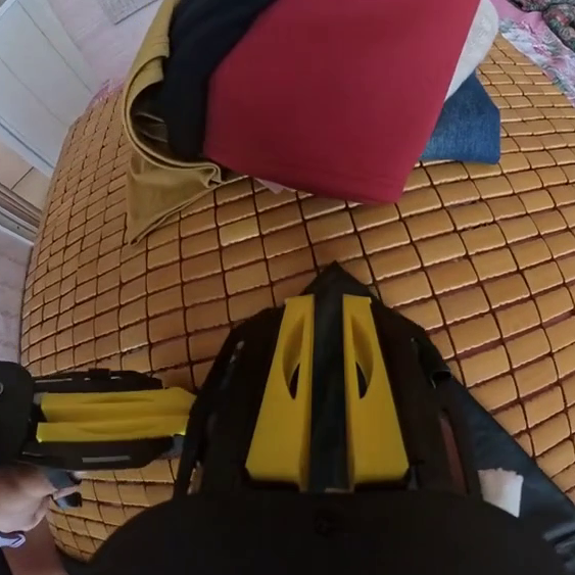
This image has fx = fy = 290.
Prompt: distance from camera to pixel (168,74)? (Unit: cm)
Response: 19.1 cm

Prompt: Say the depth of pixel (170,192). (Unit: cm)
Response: 30.0 cm

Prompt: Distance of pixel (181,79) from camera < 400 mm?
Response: yes

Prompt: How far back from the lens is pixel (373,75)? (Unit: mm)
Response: 162 mm

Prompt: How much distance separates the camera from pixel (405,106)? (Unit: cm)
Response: 17.0 cm

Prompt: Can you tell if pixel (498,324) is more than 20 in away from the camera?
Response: no

